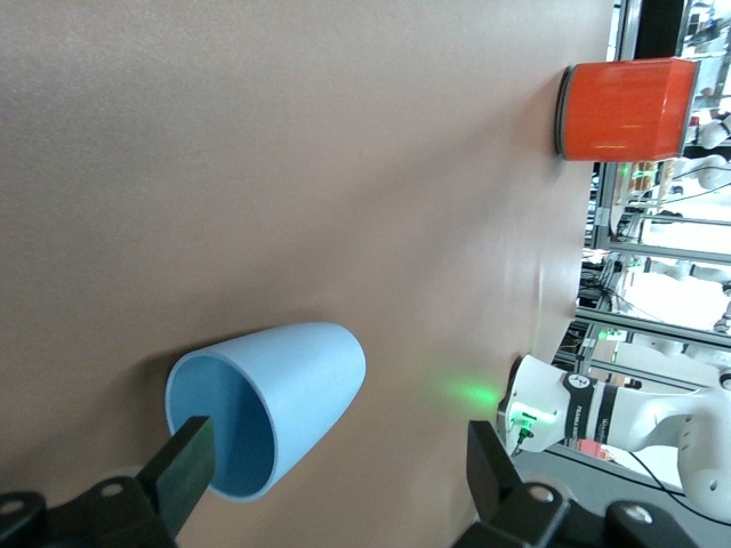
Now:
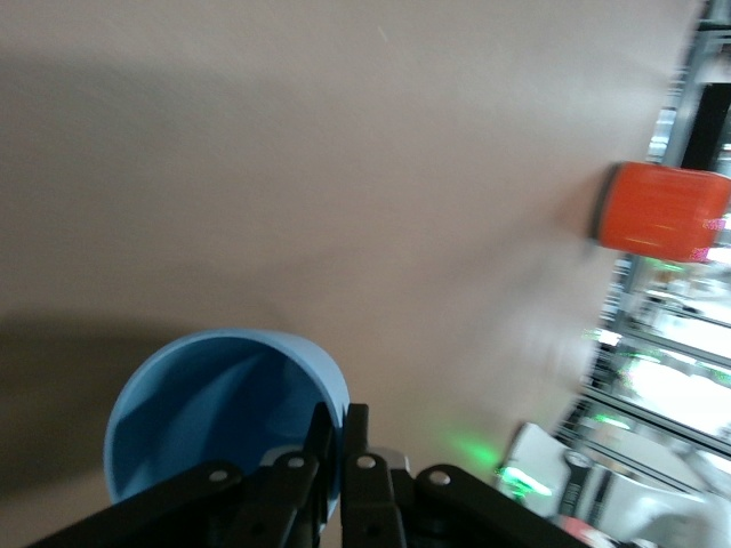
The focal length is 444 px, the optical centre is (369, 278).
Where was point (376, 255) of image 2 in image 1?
[299, 202]
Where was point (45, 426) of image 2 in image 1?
out of view
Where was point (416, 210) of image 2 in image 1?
[338, 143]
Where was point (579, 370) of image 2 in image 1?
[568, 293]
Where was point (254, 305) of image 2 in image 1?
[144, 284]
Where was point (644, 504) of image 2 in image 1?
[649, 410]
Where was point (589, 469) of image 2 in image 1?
[591, 388]
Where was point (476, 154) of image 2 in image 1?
[401, 70]
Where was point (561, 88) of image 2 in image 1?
out of view
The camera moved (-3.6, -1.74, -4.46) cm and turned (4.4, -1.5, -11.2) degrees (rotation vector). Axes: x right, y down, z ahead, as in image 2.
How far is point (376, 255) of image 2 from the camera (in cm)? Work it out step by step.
Match in image 1: (299, 202)
Lens distortion: small
Corrected for the turn = (299, 202) rotated by (-4.4, 1.5, 11.2) degrees = (324, 226)
Shift in x = 324 - 376 = -52 px
Pixels from centre = 324 - 369 = -45 px
Depth = (focal length × move right - pixels from centre × move ahead) / shift = (444 × (-3.6) - (-45) × (-4.46)) / (-52) = (-1598.4 - 200.7) / (-52) = -1799.1 / (-52) = 34.6 cm
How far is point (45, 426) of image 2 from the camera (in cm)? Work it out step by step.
Match in image 1: out of view, so can't triangulate
Estimated depth ≈ 19.1 cm
